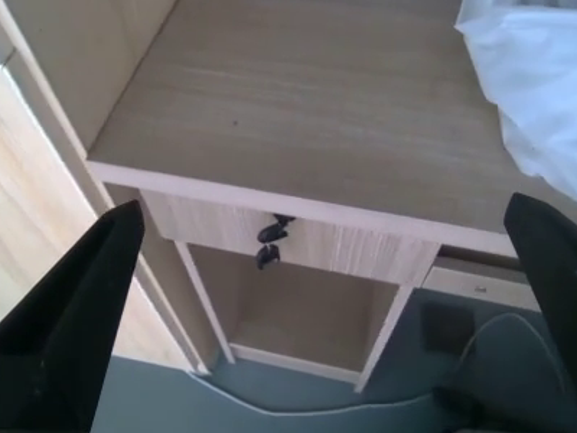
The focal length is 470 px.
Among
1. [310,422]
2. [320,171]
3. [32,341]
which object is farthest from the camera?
[310,422]

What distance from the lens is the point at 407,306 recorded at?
1.075 meters

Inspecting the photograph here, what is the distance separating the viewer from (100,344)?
0.099 metres

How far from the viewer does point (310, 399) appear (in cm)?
96.6

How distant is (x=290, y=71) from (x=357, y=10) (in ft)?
0.413

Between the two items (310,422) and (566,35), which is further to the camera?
(310,422)

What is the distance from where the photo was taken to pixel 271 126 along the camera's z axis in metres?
0.431

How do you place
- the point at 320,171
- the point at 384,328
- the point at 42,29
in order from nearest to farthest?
the point at 42,29 < the point at 320,171 < the point at 384,328

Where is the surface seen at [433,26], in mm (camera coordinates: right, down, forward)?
(157, -205, 515)

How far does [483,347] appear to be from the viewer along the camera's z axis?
102.0 centimetres

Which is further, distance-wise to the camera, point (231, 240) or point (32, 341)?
point (231, 240)

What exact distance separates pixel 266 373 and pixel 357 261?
602mm

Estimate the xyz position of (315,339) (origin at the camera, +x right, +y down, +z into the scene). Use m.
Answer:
(0.052, 0.244, 0.913)

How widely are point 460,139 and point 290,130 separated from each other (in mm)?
153

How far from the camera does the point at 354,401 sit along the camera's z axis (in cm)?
96.4

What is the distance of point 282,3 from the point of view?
0.536m

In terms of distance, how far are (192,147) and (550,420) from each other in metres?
0.934

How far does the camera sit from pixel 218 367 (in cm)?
100.1

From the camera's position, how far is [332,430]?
36.78 inches

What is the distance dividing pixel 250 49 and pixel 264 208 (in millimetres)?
188

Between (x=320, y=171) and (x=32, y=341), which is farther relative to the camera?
(x=320, y=171)

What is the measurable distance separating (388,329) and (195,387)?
0.508 m

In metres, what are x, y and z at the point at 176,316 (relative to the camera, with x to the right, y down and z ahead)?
(-0.175, 0.158, 0.722)
